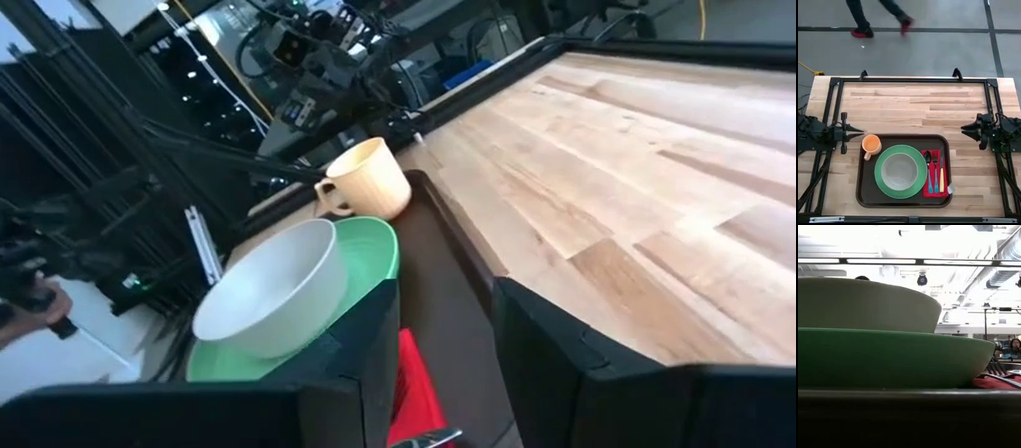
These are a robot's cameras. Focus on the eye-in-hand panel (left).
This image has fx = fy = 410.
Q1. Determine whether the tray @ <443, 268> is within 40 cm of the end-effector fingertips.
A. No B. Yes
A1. B

